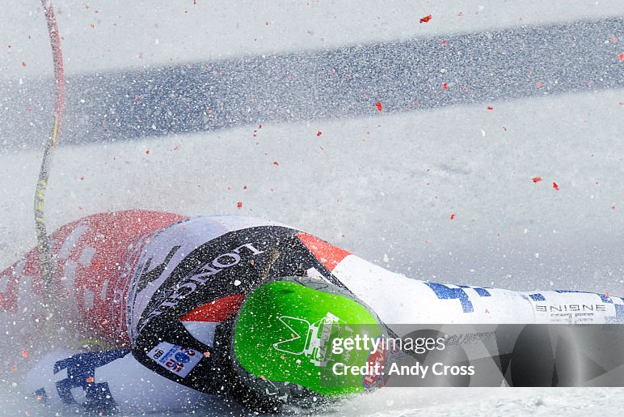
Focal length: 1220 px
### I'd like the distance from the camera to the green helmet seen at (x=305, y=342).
200.1 centimetres.

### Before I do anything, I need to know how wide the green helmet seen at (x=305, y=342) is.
Around 25.0 centimetres across.

